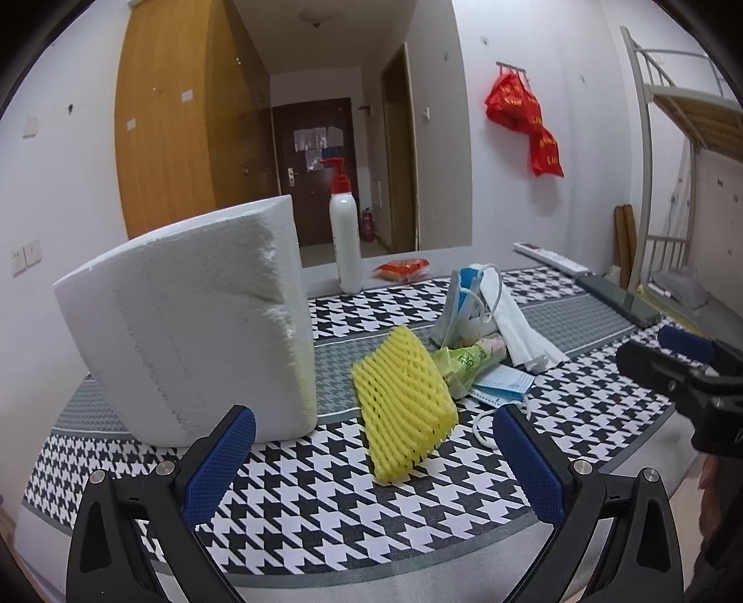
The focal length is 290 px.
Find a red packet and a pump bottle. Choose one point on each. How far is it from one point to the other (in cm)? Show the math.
Red packet: pixel (403, 269), depth: about 44.3 cm
Pump bottle: pixel (345, 232), depth: about 37.9 cm
Difference across the image: about 9.5 cm
Depth difference = 44.3 - 37.9 = 6.4 cm
Straight-line distance = sqrt(difference across the image^2 + depth difference^2) = sqrt(9.5^2 + 6.4^2) = 11.5 cm
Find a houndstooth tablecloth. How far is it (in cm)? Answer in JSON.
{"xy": [325, 506], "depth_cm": 15.1}
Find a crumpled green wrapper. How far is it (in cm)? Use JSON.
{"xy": [469, 360], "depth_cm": 20.4}
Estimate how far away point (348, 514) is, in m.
0.145
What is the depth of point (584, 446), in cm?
15.7
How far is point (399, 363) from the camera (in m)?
0.209
